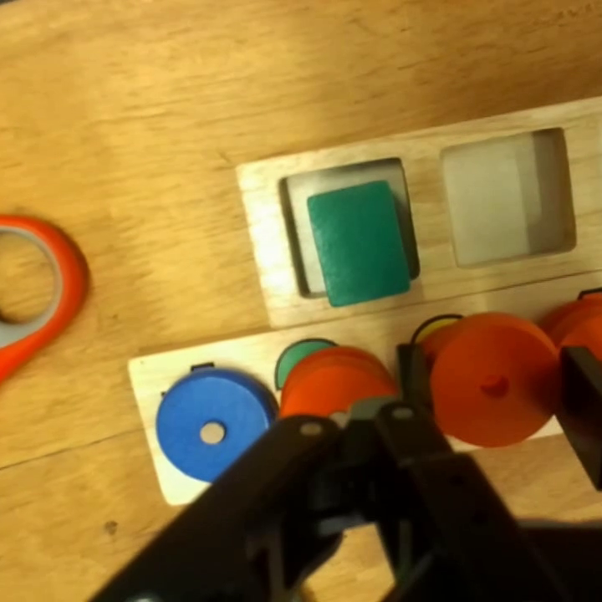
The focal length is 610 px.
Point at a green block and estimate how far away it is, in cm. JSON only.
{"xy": [353, 211], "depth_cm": 17.0}
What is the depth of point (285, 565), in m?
0.106
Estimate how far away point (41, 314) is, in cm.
20.1
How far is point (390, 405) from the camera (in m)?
0.129
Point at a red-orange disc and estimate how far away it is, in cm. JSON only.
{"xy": [494, 374], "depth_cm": 16.4}
